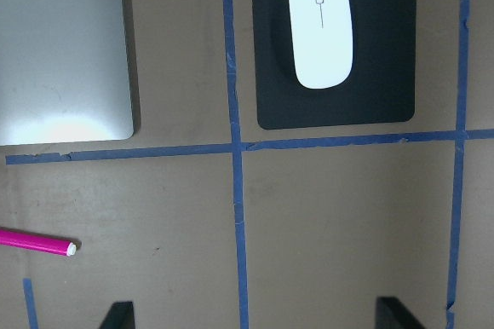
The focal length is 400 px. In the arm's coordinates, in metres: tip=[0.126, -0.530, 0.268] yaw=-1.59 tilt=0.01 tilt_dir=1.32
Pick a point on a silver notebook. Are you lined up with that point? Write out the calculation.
Silver notebook: at (38, 67)
Going straight down, the gripper lands at: (238, 191)
Offset right in the picture ≈ -0.201 m
Offset up in the picture ≈ 0.135 m
Picture right, in the arm's axes = (cos(yaw), sin(yaw)) = (cos(-1.59), sin(-1.59)) = (-0.019, -1.000)
Picture up, in the arm's axes = (-sin(yaw), cos(yaw)) = (1.000, -0.019)
Move = offset right × picture right + offset up × picture up = -0.201 × (-0.019, -1.000) + 0.135 × (1.000, -0.019) = (0.139, 0.198) m
Target = tip + move = (0.126, -0.530) + (0.139, 0.198) = (0.265, -0.332) m
Length of the move = √(0.139² + 0.198²) = 0.242 m
Lined up (within 0.02 m)? 0.242 ≥ 0.02, so no
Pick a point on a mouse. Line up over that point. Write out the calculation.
Mouse: at (320, 18)
Going straight down, the gripper lands at: (238, 191)
Offset right in the picture ≈ 0.082 m
Offset up in the picture ≈ 0.171 m
Picture right, in the arm's axes = (cos(yaw), sin(yaw)) = (cos(-1.59), sin(-1.59)) = (-0.019, -1.000)
Picture up, in the arm's axes = (-sin(yaw), cos(yaw)) = (1.000, -0.019)
Move = offset right × picture right + offset up × picture up = 0.082 × (-0.019, -1.000) + 0.171 × (1.000, -0.019) = (0.169, -0.085) m
Target = tip + move = (0.126, -0.530) + (0.169, -0.085) = (0.295, -0.615) m
Length of the move = √(0.169² + (-0.085)²) = 0.189 m
Already lined up (within 0.02 m)? 0.189 ≥ 0.02, so no
